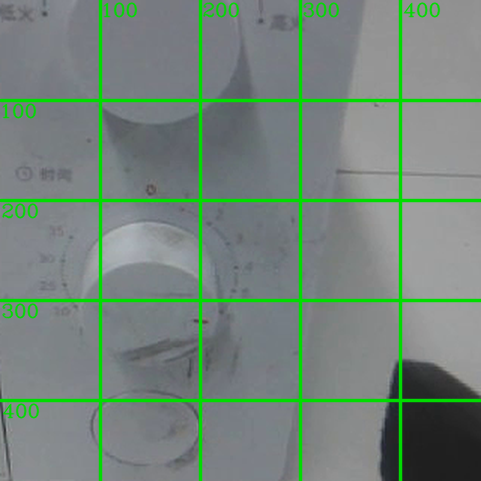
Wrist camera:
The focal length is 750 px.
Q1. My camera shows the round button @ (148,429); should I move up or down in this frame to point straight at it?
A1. Down

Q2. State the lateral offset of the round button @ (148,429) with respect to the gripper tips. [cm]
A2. 0.5 cm to the left

